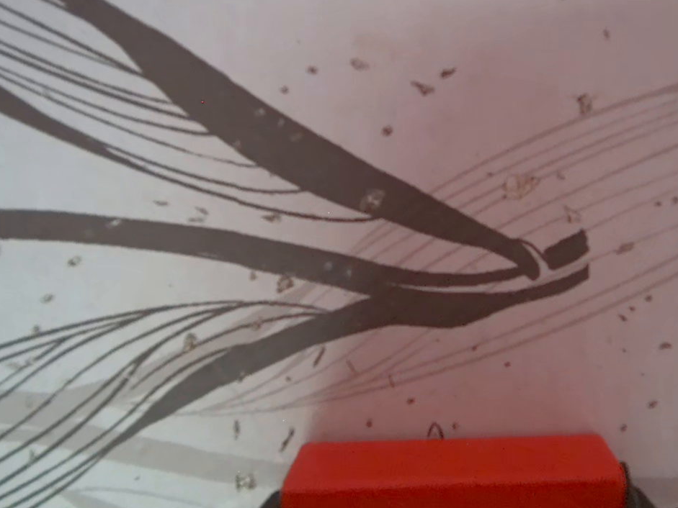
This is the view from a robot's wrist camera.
**distance from camera to pixel column 97, row 158 (cm)? Roughly is fine. Spell it out.**
eleven centimetres

**Depth of pixel column 128, row 348 from the viewer (cm)? Roughly is fine. Spell it out.**
eleven centimetres

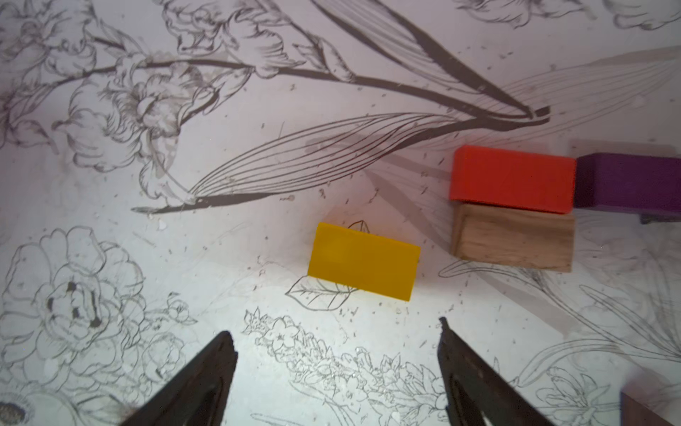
**distance from camera to the yellow block seen at column 364, row 261 (cm)? Roughly is fine. Spell it out.**
fourteen centimetres

**Depth of pixel column 137, row 250 from the viewer (cm)? Roughly is fine. Spell it out.**
sixteen centimetres

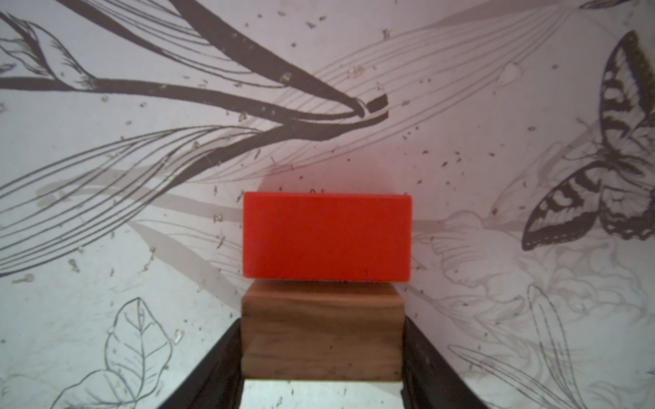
**distance from camera to pixel column 556, row 116 (cm)? Roughly is fine. Spell it out.**
ten centimetres

**Depth of the plain-wood block seen at column 322, row 340 from the viewer (cm)? Roughly is fine. Spell it out.**
eight centimetres

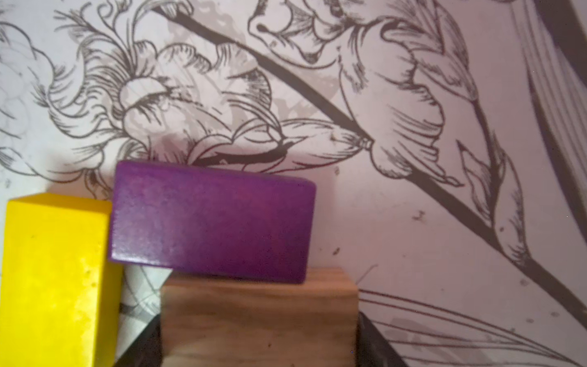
**distance from camera to pixel column 286, row 158 (cm)? Roughly is fine. Spell it out.**
ten centimetres

**Depth of the yellow rectangular block seen at column 54, row 301 from the viewer (cm)? Roughly is fine. Spell it out.**
eight centimetres

